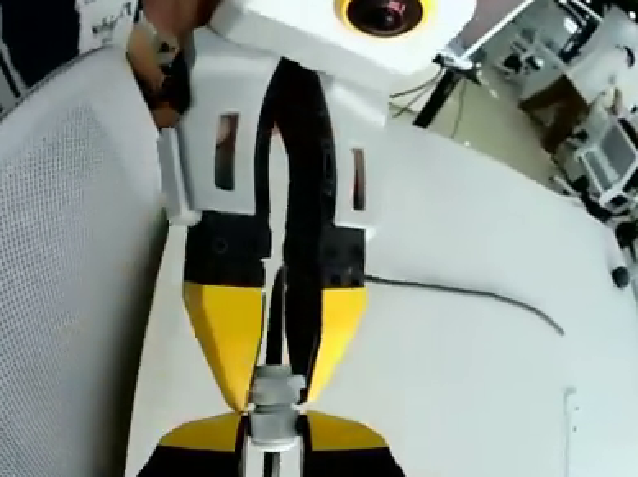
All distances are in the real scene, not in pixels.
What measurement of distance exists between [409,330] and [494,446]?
7.29 inches

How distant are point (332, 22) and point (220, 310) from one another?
93 mm

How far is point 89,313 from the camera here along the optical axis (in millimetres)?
220

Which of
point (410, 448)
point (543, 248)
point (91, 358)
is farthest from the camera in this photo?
point (543, 248)

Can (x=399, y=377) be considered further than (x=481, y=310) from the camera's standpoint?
No

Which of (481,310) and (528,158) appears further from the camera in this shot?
(528,158)

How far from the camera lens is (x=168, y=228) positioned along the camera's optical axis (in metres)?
0.325

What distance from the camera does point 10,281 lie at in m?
0.153

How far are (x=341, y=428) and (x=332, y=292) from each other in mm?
49

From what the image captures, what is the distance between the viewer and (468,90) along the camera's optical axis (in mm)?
2683

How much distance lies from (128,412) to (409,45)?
30.8cm

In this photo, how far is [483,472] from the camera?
11.47 inches

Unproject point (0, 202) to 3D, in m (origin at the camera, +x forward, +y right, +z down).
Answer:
(0.146, -0.192, -0.024)

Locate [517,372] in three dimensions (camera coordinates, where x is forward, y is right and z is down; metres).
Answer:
(0.379, 0.267, 0.169)

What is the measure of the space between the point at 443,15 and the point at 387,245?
1.051 feet

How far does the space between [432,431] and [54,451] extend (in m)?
0.332

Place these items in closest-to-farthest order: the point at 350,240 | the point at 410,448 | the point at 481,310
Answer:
the point at 350,240 < the point at 410,448 < the point at 481,310

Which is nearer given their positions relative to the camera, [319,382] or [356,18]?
[356,18]

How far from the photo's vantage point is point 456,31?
0.094 metres

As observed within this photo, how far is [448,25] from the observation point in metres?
0.091

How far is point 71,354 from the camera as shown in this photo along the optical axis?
197 mm

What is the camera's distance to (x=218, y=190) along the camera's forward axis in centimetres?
10.1

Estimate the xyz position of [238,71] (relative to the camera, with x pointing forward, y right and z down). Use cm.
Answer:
(10.5, -2.5, -5.6)
